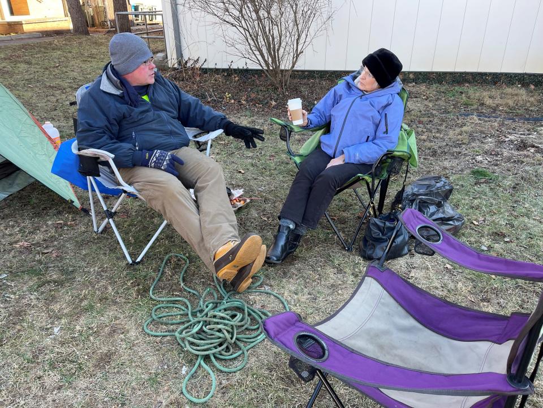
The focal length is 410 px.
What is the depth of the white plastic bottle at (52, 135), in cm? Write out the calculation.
Edges: (45, 122), (60, 144)
Actual size: about 23.8 cm
Size in pixels = sqrt((60 - 45)^2 + (144 - 122)^2) = 27 px
Depth = focal length * actual size / size in pixels = 410 * 23.8 / 27 = 361.4 cm
